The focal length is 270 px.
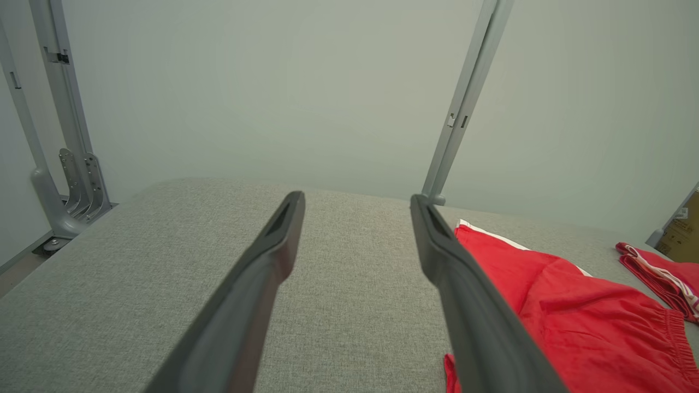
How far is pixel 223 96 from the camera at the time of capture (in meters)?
0.542

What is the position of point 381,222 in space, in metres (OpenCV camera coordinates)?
(0.046, 0.049, 0.387)

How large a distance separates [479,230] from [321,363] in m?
0.307

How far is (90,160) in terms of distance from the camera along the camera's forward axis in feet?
1.930

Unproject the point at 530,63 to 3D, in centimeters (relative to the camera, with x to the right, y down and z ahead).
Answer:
(37.2, -25.9, 53.2)

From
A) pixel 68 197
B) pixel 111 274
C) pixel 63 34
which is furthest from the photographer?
pixel 68 197

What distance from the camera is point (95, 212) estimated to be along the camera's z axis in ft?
2.017

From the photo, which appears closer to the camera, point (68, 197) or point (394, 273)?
point (394, 273)

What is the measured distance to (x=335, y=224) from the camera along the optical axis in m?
0.362

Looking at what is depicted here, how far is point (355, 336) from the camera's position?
23.0 centimetres

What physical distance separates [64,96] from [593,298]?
0.952 m

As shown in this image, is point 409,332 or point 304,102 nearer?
point 409,332

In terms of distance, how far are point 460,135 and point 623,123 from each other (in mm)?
417

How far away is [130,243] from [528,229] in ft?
1.861

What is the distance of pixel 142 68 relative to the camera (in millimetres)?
507

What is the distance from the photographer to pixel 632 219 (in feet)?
2.472

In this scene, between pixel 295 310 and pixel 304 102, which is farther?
pixel 304 102

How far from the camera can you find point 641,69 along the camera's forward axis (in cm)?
54.9

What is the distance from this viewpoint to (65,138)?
0.545 m

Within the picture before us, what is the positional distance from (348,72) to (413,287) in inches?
16.11

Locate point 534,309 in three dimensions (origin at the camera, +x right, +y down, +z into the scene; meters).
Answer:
(0.188, 0.122, 0.263)

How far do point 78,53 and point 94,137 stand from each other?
0.176 metres

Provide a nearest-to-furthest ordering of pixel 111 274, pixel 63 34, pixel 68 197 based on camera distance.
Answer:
pixel 111 274 < pixel 63 34 < pixel 68 197
